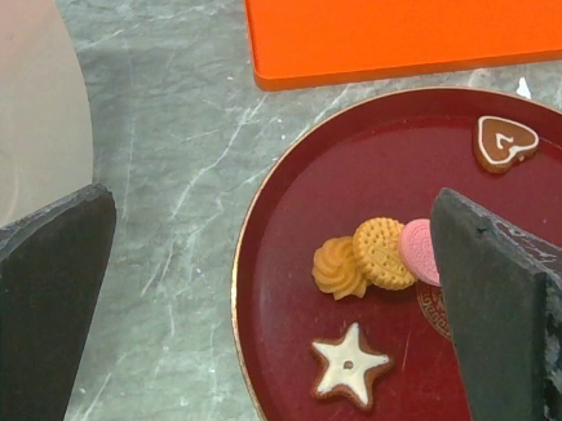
**Cropping away the half of the image with the part of the plate located at column 372, row 164, which half would be kept, left or right?**
Left.

**A list of the two items meant to run from right to left was accidentally written left to right. Which item heads that mistaken list, the star or the brown heart cookie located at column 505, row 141?**
The star.

**Viewed in portrait after an anticlockwise quarter-turn, does the brown heart cookie lie toward the top or bottom?**
Top.

**Which of the star or the brown heart cookie leaves more empty space between itself and the bottom of the image?**
The brown heart cookie.

